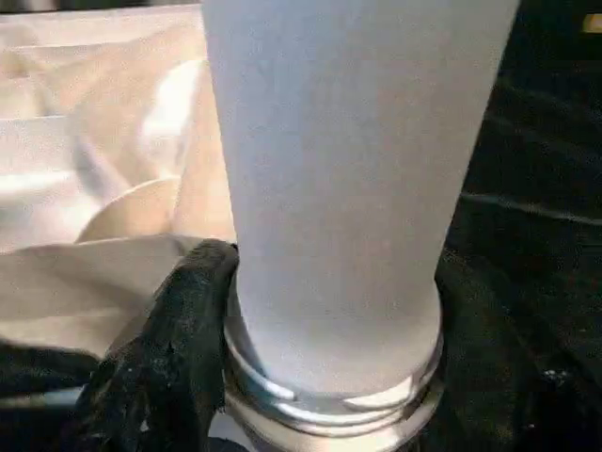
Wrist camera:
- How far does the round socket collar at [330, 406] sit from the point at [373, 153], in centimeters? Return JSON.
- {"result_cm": 5}
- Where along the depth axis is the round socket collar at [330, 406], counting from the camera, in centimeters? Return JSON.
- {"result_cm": 7}
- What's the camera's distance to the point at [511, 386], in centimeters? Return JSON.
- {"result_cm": 6}
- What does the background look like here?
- There's crumpled, pale cream material on the left and a dark area on the right.
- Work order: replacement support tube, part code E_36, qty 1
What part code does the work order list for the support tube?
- E_36
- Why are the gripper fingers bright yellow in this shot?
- They aren't, they're black
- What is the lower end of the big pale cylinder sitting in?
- a shiny round metallic ring
